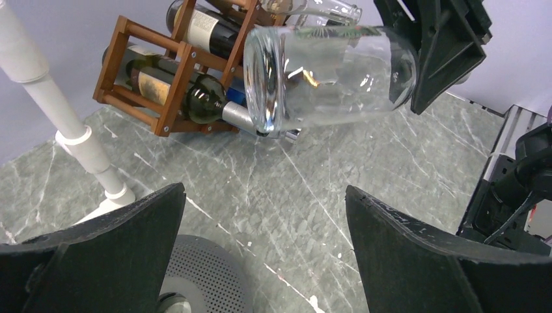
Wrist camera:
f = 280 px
### In the camera view, is neither 'the gripper is right of the dark grey perforated disc at pixel (207,268)' nor 'the dark grey perforated disc at pixel (207,268) is left of the gripper' false?
yes

### Should a planner that only sees the left half of the picture be able to grasp the wine rack at pixel (165,122)?
yes

